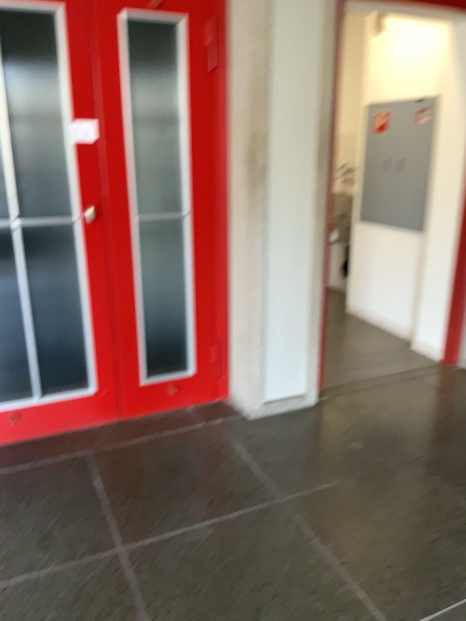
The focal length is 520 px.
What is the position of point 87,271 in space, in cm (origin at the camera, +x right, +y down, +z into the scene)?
(-70, -18, 248)

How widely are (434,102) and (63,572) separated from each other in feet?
11.2

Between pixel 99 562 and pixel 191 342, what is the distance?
1251 mm

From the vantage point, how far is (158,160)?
8.39 ft

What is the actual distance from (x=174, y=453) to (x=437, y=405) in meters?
1.50

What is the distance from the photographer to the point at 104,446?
8.29 feet

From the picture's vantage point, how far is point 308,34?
2369 mm

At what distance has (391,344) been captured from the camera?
383cm

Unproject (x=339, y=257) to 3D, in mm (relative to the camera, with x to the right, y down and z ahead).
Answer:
(964, -470, 4746)

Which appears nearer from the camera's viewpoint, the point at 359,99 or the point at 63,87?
the point at 63,87

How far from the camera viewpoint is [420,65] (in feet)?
11.5

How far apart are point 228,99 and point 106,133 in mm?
594

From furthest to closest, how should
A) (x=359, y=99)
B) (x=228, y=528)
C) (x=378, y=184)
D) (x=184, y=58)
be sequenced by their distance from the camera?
(x=359, y=99)
(x=378, y=184)
(x=184, y=58)
(x=228, y=528)

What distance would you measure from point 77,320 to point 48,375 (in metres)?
0.32

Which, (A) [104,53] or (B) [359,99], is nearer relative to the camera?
(A) [104,53]

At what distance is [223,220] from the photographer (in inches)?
106

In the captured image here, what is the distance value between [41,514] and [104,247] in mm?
1197

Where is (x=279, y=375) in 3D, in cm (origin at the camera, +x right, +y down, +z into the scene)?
(25, 37, 285)

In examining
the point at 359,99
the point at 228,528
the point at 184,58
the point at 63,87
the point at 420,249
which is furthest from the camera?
the point at 359,99

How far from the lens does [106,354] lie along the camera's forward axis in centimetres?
265

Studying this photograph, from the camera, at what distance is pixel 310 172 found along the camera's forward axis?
101 inches

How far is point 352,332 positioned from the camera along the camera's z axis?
4.07 m

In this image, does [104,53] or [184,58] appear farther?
[184,58]
